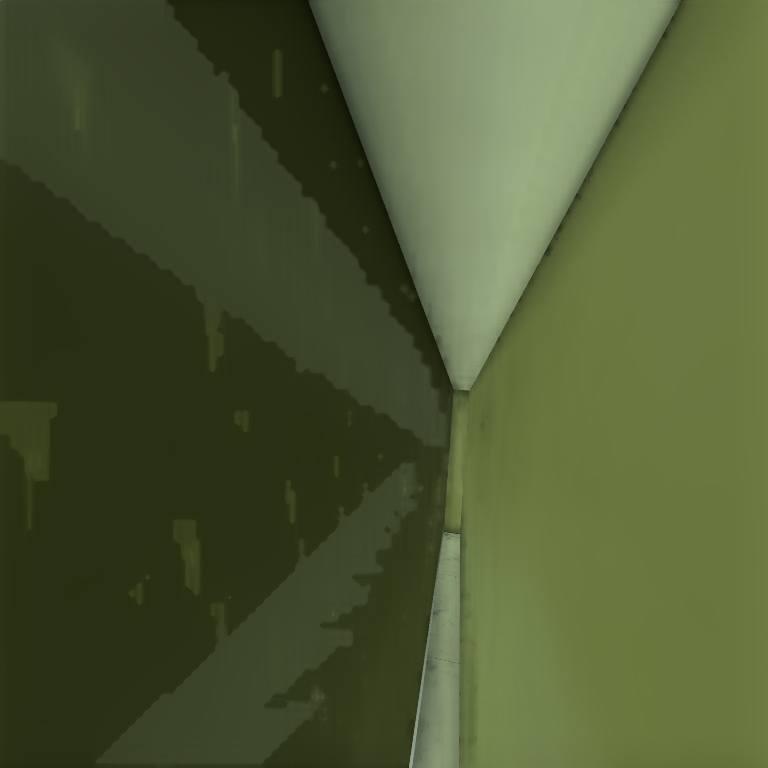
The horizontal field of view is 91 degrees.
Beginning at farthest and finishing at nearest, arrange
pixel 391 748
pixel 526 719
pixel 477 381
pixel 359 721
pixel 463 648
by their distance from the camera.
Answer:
pixel 477 381
pixel 463 648
pixel 391 748
pixel 359 721
pixel 526 719

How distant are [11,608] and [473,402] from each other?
4.989ft

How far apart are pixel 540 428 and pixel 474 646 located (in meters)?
0.57

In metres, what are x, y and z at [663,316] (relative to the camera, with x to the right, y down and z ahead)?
(0.073, -0.018, 0.097)

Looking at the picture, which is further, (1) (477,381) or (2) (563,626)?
(1) (477,381)

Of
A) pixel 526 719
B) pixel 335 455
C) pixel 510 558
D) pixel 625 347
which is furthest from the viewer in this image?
pixel 510 558

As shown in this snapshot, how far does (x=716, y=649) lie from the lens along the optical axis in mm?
70

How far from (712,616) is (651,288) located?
7.9 cm

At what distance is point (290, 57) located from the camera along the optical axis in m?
0.10

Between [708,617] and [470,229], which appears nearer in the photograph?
[708,617]

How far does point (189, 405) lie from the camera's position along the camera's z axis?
71mm

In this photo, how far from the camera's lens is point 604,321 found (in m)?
0.14

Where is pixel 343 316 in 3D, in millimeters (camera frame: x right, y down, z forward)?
(-17, -28, 156)

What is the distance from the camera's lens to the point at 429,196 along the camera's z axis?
201 mm

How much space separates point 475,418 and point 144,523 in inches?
47.28

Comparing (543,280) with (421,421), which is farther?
(421,421)

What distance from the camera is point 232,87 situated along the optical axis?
0.08 m

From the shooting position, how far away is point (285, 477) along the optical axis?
11.3 cm

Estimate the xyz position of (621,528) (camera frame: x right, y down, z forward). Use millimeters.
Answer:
(72, 44, 113)

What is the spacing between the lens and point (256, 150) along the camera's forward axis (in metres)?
0.09

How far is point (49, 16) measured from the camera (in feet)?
0.14

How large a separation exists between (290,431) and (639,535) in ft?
0.34

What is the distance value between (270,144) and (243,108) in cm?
1.2
